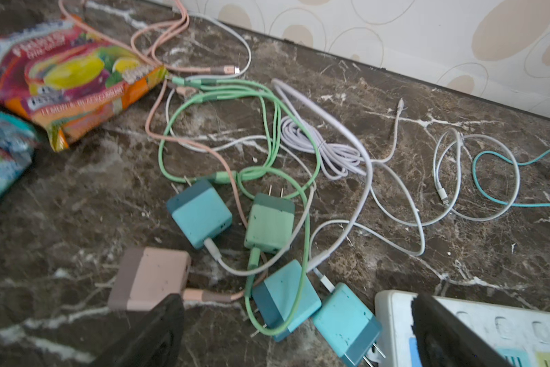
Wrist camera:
Q1. Wedging a spacer between the teal charger cube at [200, 212] and the plug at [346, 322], should it be placed just right or left of the plug in the image?
A1. left

Q2. If a text caption were centered exactly between the teal charger cube at [200, 212] and the plug, on which side of the caption would the teal charger cube at [200, 212] be: left or right?
A2. left

